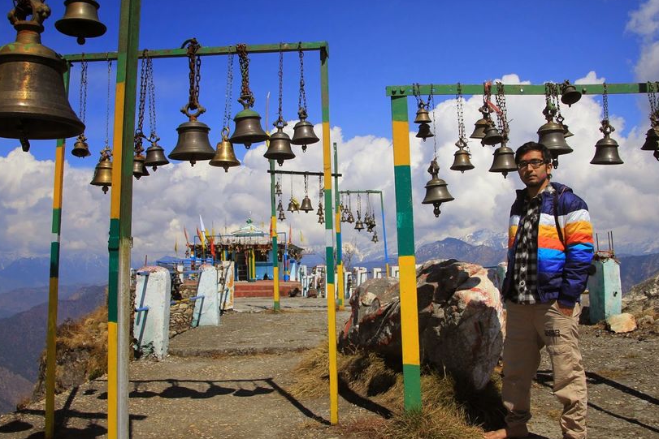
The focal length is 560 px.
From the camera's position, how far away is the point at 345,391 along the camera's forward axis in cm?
673

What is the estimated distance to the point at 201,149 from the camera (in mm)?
5517

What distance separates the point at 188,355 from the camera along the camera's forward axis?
10.2 metres

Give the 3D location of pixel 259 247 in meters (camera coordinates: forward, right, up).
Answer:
(36.86, -4.59, -1.87)

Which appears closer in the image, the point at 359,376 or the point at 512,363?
the point at 512,363

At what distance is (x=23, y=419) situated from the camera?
6230 millimetres

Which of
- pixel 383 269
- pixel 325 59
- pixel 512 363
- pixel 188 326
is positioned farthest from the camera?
pixel 383 269

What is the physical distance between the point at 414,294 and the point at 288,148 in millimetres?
2156

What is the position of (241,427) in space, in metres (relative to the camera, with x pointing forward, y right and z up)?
(5.75, -0.90, -2.13)

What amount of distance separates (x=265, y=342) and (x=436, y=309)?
222 inches

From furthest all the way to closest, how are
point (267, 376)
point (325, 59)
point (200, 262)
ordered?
point (200, 262) > point (267, 376) > point (325, 59)

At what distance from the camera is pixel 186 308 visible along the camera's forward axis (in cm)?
1347

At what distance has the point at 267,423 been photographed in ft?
19.2

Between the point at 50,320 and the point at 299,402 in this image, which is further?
the point at 299,402

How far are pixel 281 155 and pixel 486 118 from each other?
2.37 m

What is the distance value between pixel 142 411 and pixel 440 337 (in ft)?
11.5

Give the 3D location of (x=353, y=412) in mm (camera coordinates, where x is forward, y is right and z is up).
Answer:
(5950, 250, -2048)

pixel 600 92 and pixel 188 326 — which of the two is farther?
pixel 188 326

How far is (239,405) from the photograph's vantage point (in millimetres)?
6642

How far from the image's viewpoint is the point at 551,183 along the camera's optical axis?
456 cm

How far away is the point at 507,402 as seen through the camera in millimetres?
4740

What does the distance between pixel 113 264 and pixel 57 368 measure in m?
8.81

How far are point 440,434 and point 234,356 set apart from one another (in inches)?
239
